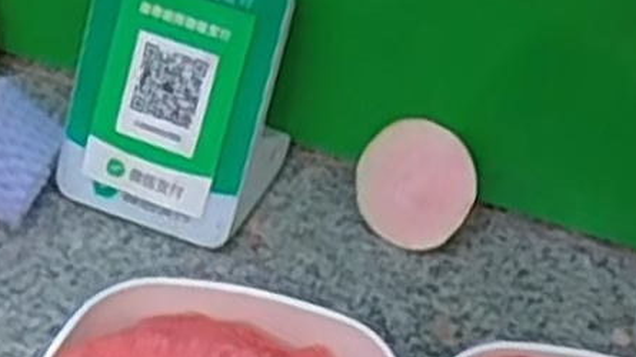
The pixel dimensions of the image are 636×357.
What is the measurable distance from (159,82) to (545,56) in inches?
8.91

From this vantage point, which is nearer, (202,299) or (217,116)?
(202,299)

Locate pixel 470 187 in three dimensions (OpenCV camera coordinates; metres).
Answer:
(0.088, 0.005, 0.625)

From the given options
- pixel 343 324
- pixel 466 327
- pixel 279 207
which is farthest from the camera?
pixel 279 207

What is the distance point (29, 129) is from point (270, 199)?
147mm

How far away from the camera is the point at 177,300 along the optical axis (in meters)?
0.531

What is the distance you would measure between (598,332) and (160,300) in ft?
0.810

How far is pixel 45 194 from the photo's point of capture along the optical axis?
0.641 metres

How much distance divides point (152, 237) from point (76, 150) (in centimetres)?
6.8

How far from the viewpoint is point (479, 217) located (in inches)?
25.96

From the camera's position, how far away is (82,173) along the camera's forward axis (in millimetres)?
635

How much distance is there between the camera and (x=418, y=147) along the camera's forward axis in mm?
633

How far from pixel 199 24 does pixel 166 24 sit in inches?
0.75

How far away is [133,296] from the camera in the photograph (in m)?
0.530

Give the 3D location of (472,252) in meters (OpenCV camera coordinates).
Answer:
(0.091, 0.044, 0.642)

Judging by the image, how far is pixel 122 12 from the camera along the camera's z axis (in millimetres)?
618

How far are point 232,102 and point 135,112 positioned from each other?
0.057 metres

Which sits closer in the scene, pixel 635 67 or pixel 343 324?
pixel 343 324

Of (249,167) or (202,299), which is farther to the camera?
(249,167)

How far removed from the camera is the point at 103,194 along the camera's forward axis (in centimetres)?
63.4

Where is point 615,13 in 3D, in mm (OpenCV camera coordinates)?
(157, -87, 577)

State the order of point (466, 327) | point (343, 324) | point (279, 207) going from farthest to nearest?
point (279, 207)
point (466, 327)
point (343, 324)

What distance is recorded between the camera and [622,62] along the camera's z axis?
609 mm
